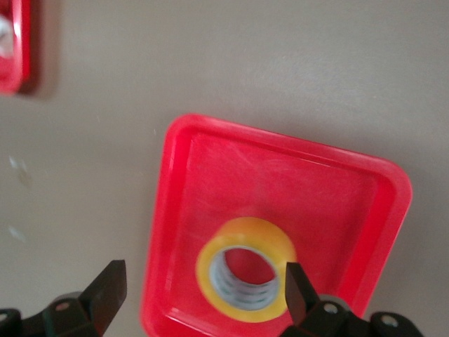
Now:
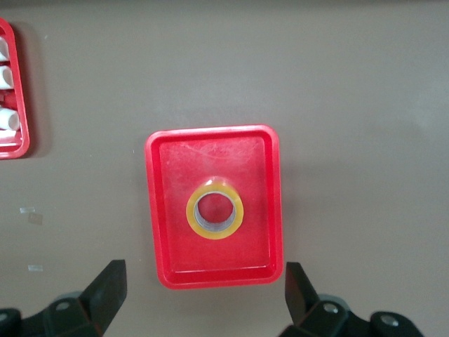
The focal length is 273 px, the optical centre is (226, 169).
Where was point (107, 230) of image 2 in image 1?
[99, 227]
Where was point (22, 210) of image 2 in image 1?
[13, 164]
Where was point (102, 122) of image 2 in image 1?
[123, 74]
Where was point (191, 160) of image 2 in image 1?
[237, 176]
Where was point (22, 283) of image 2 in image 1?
[2, 245]
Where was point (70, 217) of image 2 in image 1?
[60, 192]
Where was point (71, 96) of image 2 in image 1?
[91, 21]
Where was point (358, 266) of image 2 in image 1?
out of view
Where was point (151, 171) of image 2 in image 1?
[166, 175]
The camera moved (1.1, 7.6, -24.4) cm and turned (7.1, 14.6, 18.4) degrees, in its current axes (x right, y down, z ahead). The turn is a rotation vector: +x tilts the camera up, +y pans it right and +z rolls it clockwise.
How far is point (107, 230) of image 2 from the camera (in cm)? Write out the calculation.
Same point in image 1: (99, 227)
Lens distortion: small
Corrected for the turn = (99, 227) rotated by (-7.1, -14.6, -18.4) degrees = (31, 335)
Parallax in y = 335 − 230 = 105 px
Pixels from centre = 335 − 169 = 166 px
Depth = (focal length × move down − pixels from centre × move ahead) / parallax = (273 × 7.6 − 166 × (-24.4)) / 105 = (2074.8 − (-4050.4)) / 105 = 6125.2 / 105 = 58.3 cm
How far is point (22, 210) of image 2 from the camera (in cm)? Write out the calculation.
Same point in image 1: (13, 164)
Lens distortion: small
Corrected for the turn = (13, 164) rotated by (-7.1, -14.6, -18.4) degrees = (-118, 304)
Parallax in x = -118 − 22 = -140 px
Pixels from centre = -118 − 226 = -344 px
Depth = (focal length × move right − pixels from centre × move ahead) / parallax = (273 × 1.1 − (-344) × (-24.4)) / (-140) = (300.3 − 8393.6) / (-140) = -8093.3 / (-140) = 57.8 cm
